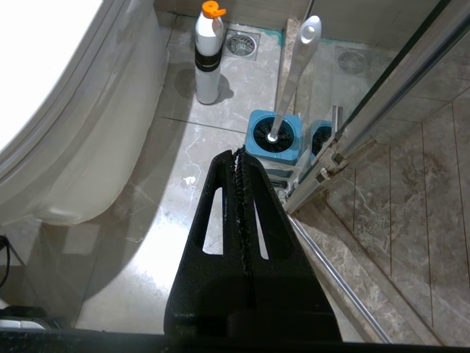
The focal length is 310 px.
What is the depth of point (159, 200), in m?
0.73
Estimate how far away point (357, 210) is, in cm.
68.5
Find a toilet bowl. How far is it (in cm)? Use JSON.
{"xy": [24, 89], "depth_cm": 31.6}
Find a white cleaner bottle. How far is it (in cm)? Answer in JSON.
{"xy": [209, 26], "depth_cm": 59.9}
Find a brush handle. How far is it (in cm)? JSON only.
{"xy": [307, 37], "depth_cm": 36.0}
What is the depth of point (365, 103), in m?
0.34
